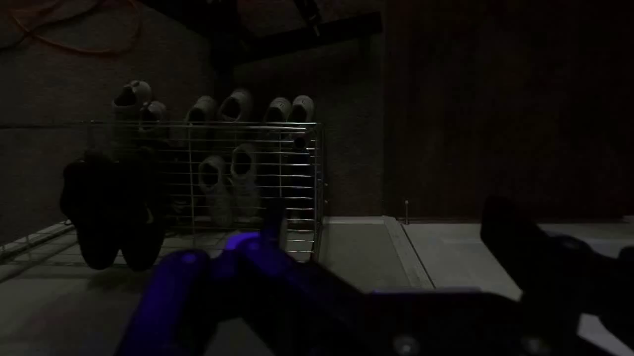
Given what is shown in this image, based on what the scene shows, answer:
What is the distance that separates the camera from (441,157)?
4.597 feet

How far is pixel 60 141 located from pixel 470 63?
1.50 metres

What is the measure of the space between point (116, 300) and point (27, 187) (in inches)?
31.20

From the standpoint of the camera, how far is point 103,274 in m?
1.02

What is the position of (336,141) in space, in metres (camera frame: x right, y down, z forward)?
(0.068, -0.148, 1.422)

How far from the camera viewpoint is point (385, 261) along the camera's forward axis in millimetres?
1130

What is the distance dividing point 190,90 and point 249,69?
230mm

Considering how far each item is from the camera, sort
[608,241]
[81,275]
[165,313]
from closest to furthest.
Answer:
[165,313]
[81,275]
[608,241]

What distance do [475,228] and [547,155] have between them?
38.0cm

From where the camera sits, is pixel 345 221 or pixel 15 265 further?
pixel 345 221

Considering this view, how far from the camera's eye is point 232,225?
1443 millimetres

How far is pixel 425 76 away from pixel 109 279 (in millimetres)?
1205

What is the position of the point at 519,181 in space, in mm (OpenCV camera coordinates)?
(777, 7, 1409)

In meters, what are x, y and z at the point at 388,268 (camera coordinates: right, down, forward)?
(0.207, 0.267, 1.086)

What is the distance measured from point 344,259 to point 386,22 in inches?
32.96

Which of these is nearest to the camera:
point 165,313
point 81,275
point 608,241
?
point 165,313

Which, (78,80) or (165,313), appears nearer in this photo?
(165,313)

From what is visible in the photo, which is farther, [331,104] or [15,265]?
[331,104]

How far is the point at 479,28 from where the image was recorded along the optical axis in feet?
4.12

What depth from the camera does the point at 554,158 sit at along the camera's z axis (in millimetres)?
1367

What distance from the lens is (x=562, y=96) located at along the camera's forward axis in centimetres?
129.5

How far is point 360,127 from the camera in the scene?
1397 mm

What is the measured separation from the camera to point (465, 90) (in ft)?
4.33
